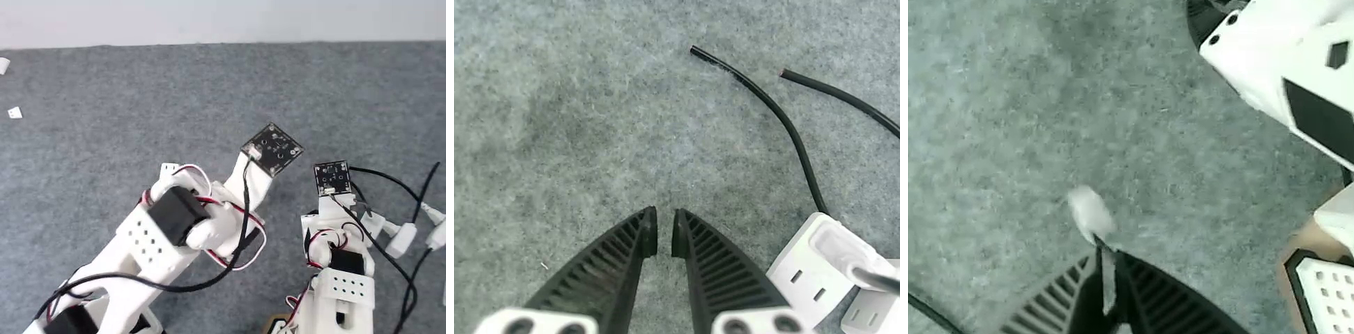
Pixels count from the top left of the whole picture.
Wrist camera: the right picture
The depth of the grey mat near x=979, y=58 is 27.6 centimetres.
The estimated depth of the point at x=1222, y=151 from the camera is 27.6 centimetres.
The photo places the point at x=1237, y=4 at a depth of 23.7 centimetres.
From the look of it, the point at x=1296, y=189 is 27.5 centimetres from the camera.
The distance from the camera to the point at x=1052, y=332 is 9.1 centimetres.
